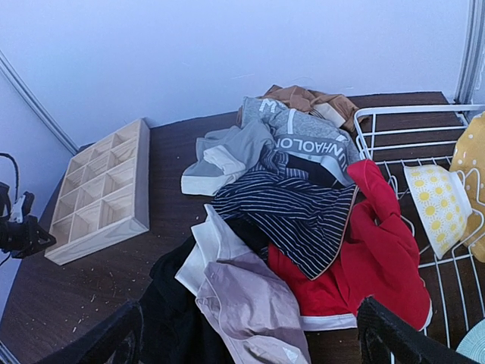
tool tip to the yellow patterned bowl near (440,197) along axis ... 12 cm.
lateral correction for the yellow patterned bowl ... Right.
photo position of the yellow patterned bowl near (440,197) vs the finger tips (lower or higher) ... Higher.
